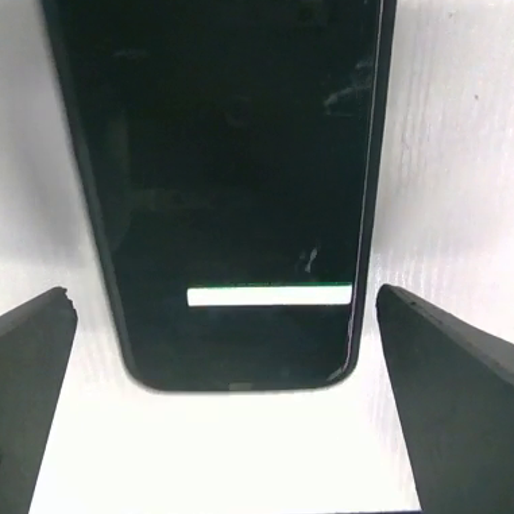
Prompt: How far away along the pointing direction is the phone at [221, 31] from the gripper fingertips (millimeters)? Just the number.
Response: 28

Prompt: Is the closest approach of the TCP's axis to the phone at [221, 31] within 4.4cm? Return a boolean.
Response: False

